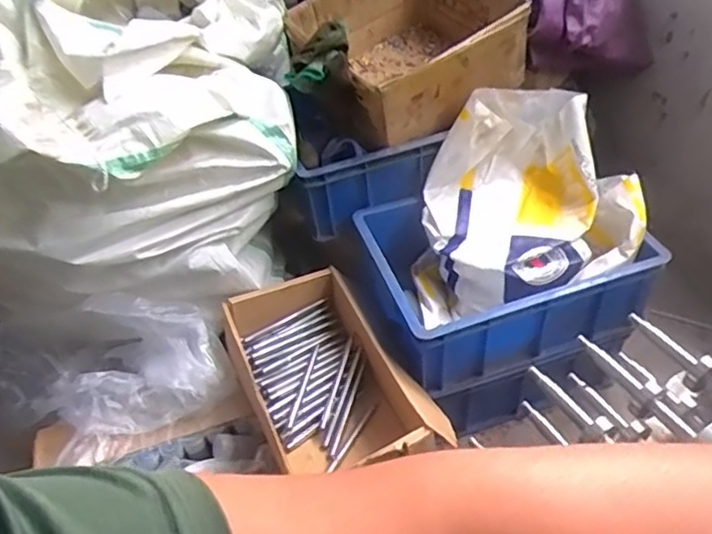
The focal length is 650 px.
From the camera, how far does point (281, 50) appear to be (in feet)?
3.753

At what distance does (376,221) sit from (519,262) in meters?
0.251

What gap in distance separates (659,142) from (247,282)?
2.949 feet

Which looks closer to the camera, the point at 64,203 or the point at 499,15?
the point at 64,203

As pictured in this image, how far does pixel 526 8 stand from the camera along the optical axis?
976mm

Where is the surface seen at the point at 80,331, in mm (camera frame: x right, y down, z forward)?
(-448, 105, 1047)

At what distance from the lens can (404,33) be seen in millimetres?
1205

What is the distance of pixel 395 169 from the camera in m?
1.037

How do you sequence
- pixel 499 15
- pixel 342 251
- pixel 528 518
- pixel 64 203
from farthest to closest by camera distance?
pixel 342 251 > pixel 499 15 > pixel 64 203 > pixel 528 518

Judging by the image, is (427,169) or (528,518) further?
(427,169)

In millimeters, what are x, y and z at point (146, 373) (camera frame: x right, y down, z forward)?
(-321, 162, 986)

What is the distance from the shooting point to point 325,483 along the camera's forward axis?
0.267 m

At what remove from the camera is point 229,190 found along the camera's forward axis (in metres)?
0.952

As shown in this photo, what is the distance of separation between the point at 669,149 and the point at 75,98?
111.4 cm

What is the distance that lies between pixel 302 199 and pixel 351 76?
0.282 m

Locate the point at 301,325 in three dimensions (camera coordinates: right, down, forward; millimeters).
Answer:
(-90, 96, 1069)

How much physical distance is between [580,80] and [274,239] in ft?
2.305

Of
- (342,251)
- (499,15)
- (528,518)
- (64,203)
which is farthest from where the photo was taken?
(342,251)

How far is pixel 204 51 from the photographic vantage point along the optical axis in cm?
94.9

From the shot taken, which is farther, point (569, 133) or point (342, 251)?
point (342, 251)

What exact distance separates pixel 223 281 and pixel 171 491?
792 mm

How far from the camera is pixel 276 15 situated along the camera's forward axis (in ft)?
3.488

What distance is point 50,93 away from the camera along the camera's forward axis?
857 millimetres
